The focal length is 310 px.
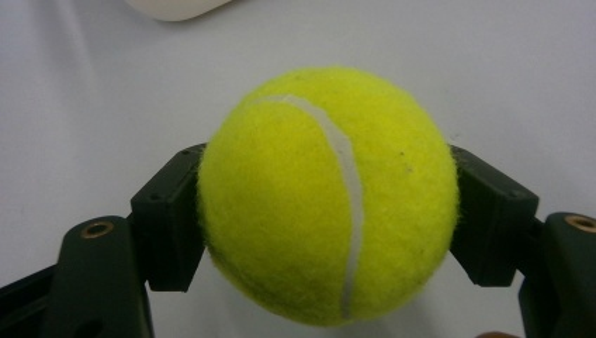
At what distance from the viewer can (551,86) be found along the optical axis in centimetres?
15.2

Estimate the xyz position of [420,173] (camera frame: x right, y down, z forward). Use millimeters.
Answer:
(27, 1, 66)

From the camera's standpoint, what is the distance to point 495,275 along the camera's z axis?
0.077 m

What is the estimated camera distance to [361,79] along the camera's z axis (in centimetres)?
7.2

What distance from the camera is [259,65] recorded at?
6.57 inches

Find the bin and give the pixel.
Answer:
(175, 7)

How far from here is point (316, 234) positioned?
0.203ft

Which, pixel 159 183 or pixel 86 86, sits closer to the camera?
pixel 159 183

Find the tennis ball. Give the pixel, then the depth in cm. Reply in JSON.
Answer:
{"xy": [331, 192], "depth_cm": 6.2}

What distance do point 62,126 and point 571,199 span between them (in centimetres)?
24.8

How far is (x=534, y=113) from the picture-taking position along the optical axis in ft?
0.485

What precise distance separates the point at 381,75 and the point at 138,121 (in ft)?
0.424

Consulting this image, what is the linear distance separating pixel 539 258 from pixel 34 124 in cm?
21.9

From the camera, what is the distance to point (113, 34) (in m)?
0.181

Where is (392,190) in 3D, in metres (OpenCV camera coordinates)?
(0.020, 0.005, 0.063)

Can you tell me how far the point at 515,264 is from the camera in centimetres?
7.5

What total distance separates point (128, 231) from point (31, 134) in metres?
0.140

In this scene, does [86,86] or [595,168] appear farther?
[86,86]

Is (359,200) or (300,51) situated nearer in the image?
(359,200)
